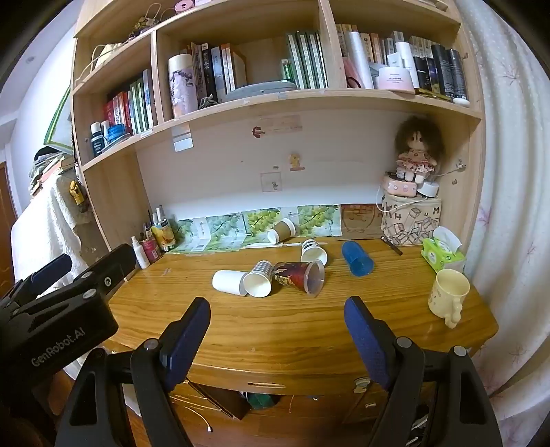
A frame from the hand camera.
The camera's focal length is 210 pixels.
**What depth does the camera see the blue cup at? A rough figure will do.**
0.52m

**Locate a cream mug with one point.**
<447, 297>

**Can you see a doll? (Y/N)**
Y

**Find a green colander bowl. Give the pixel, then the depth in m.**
I can't tell, because I don't see any green colander bowl.

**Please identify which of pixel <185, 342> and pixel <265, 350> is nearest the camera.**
pixel <185, 342>

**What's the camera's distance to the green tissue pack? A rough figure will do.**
0.46m

